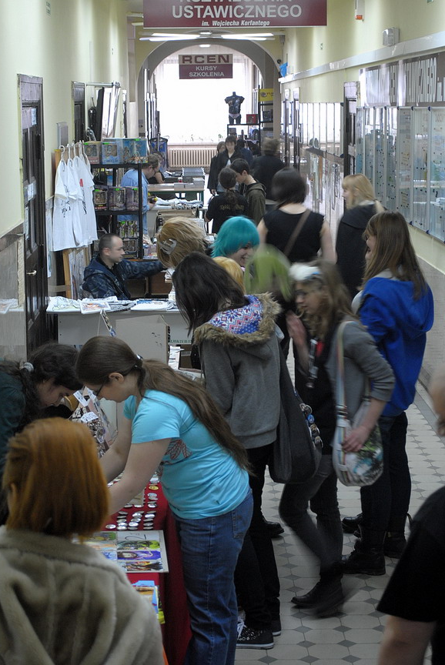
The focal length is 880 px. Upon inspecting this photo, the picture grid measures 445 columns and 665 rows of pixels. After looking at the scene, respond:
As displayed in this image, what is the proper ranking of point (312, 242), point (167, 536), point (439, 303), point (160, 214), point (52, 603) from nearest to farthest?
point (52, 603) → point (167, 536) → point (312, 242) → point (439, 303) → point (160, 214)

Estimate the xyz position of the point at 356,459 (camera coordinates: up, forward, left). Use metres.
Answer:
(-0.51, 3.56, -0.54)

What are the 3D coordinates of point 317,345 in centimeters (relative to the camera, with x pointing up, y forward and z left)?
(-5, 353, -38)

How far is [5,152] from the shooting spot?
222 inches

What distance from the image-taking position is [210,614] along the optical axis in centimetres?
289

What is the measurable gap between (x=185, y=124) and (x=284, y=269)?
33.9 m

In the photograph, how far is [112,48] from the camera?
14630 millimetres

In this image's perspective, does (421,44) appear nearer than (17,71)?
No

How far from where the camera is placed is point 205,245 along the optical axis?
451cm

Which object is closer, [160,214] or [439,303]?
[439,303]

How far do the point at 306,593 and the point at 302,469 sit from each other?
955 millimetres

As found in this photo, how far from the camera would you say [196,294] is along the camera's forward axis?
10.4 ft

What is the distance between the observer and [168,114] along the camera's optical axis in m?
37.1

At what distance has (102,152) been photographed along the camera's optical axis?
9.58m

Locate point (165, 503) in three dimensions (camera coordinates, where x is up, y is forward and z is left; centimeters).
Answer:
(-65, 335, 22)

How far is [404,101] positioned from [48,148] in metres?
3.26

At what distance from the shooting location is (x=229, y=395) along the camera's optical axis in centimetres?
320

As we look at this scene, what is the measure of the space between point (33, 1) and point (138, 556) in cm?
526

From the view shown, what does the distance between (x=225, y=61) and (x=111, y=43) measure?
17629 mm

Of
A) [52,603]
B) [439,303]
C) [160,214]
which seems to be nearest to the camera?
[52,603]

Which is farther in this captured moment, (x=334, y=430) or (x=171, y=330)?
(x=171, y=330)

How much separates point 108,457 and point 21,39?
4.26 m

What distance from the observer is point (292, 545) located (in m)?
4.55
